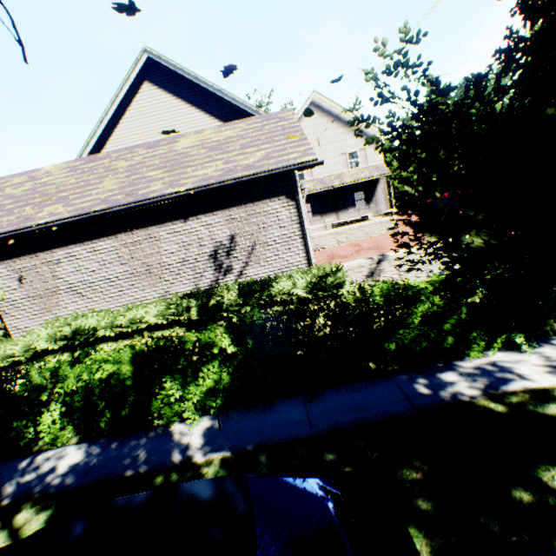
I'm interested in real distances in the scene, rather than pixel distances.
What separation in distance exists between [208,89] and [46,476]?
1632 centimetres

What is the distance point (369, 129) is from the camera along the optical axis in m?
24.4

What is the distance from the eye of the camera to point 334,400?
5273mm

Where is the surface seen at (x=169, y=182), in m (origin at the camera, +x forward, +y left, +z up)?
(8.45, 3.29, 2.92)

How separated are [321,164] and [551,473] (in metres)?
7.51

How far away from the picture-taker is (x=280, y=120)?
988 centimetres

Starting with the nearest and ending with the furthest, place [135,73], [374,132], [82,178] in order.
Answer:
[82,178] → [135,73] → [374,132]

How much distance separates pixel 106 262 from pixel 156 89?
10.8 meters

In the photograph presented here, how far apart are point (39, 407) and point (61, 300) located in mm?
4644

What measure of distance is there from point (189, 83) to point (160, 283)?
11558 mm

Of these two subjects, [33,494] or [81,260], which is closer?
[33,494]

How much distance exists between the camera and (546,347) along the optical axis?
5.34 meters

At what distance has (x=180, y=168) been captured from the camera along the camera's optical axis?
29.0 ft

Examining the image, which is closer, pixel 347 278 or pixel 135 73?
pixel 347 278

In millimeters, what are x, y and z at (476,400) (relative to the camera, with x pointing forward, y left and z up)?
(4500, -3213, -1990)

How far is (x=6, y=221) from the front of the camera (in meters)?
8.51

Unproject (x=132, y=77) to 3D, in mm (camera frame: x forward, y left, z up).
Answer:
(13719, 7181, 9882)

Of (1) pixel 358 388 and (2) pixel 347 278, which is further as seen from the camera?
(2) pixel 347 278

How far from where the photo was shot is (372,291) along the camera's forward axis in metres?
6.04

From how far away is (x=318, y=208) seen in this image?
84.0 ft

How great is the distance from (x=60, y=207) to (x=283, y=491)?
9.94 meters

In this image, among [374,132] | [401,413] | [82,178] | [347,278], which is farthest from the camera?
[374,132]

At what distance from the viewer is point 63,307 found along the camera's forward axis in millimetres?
8961
